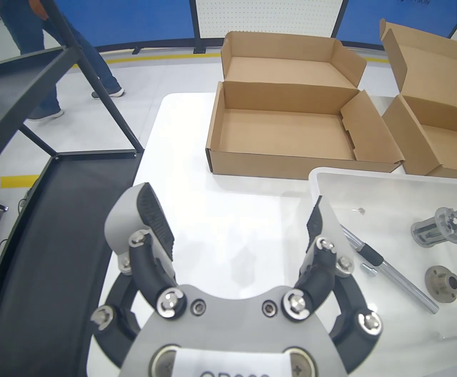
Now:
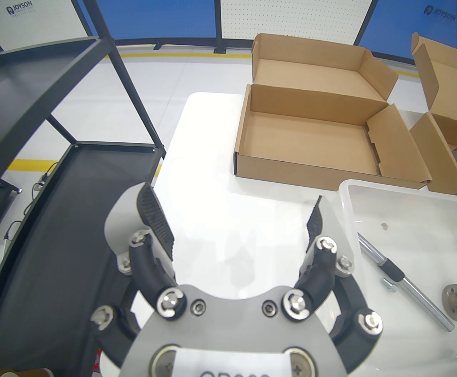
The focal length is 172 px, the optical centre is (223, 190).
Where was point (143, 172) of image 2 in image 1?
[126, 177]
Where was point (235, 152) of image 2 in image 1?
[207, 149]
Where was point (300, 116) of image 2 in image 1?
[275, 110]
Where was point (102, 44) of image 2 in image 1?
[69, 53]
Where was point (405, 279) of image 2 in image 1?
[384, 263]
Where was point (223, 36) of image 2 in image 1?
[202, 36]
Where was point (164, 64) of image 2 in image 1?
[144, 67]
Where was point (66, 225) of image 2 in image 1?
[51, 238]
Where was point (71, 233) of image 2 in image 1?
[57, 245]
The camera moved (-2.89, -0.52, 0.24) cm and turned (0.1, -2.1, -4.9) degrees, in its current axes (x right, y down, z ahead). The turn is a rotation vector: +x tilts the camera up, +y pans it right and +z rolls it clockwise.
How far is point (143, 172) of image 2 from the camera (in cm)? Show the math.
Match in image 1: (126, 177)
Lens distortion: small
With the camera's turn undone = (126, 177) rotated by (-0.1, 2.1, 4.9) degrees = (136, 170)
Shift in x = 136 − 143 = -7 px, too small to triangulate
Estimated depth ≈ 60.7 cm
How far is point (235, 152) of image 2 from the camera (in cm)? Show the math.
Match in image 1: (207, 149)
Lens distortion: small
With the camera's turn undone = (207, 149) rotated by (-0.1, 2.1, 4.9) degrees = (217, 148)
Shift in x = 217 − 235 = -18 px
Pixels from centre = 217 − 223 = -6 px
Depth = (focal length × move right − pixels from centre × move ahead) ÷ shift = (172 × (-2.89) − (-6) × 0.24) ÷ (-18) = (-497.08 − (-1.44)) ÷ (-18) = -495.64 ÷ (-18) = 27.5 cm
